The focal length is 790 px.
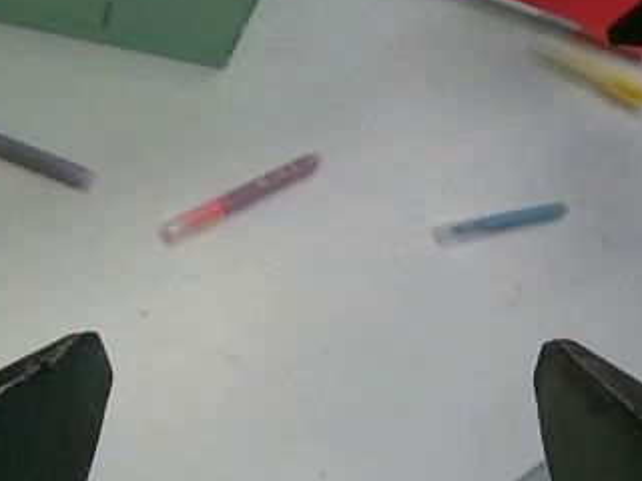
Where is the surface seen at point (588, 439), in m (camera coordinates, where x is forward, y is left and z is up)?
(0.116, -0.040, -0.030)

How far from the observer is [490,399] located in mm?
516

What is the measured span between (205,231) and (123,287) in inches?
2.45

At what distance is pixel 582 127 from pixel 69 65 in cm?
40.3

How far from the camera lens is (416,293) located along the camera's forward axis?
0.53 meters

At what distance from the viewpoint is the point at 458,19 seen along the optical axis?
2.095 feet

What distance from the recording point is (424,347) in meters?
0.51

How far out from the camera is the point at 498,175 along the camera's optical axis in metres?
0.59

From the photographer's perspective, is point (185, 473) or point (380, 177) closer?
point (185, 473)

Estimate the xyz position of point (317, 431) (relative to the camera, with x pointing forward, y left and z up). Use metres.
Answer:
(0.465, 0.002, -0.114)

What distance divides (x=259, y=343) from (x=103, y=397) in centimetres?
32.0

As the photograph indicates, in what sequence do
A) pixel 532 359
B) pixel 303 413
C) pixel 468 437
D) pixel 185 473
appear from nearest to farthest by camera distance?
pixel 185 473, pixel 303 413, pixel 468 437, pixel 532 359

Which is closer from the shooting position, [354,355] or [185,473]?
[185,473]

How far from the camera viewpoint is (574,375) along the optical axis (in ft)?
0.41

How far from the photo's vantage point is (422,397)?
1.636 feet

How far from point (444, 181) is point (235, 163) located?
0.16 meters

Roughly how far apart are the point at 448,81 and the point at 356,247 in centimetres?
17.2

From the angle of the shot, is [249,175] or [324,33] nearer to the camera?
[249,175]

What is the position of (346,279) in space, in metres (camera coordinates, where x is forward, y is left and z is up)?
(0.510, -0.017, -0.025)

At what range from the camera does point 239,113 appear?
0.53 metres

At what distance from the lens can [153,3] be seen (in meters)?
0.47

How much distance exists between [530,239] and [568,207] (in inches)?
1.94

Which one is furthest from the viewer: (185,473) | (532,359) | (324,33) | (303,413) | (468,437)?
(324,33)
